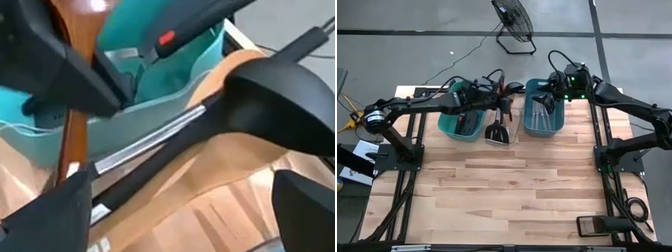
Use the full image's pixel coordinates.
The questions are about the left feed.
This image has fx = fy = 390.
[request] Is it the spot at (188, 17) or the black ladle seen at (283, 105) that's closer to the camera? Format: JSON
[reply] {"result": "black ladle seen at (283, 105)"}
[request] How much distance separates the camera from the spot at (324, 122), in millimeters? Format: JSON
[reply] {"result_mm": 230}
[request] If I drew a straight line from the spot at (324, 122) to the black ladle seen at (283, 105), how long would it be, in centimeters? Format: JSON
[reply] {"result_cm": 2.6}
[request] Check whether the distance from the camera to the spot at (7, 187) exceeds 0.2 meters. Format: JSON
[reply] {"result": true}
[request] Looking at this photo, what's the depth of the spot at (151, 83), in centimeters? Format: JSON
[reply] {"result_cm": 45.5}
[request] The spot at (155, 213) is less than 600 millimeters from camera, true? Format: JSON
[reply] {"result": true}
